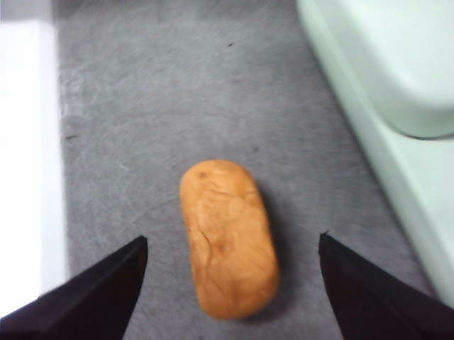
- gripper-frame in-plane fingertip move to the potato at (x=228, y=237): Left: 0.3 cm, down: 2.4 cm.
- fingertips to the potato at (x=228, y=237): 4.9 cm.
